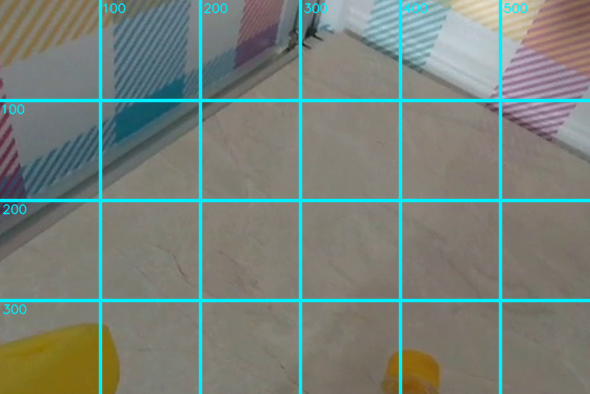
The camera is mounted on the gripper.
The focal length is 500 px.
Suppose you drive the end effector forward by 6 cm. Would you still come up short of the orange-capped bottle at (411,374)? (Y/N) Y
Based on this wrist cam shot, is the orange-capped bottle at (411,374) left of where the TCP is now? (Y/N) N
